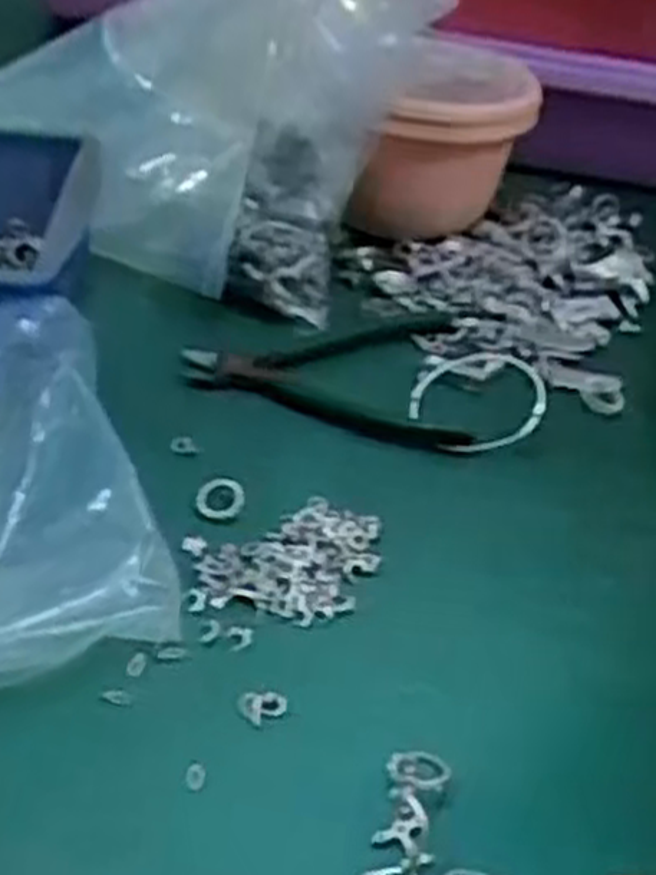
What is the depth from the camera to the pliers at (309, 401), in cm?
56.5
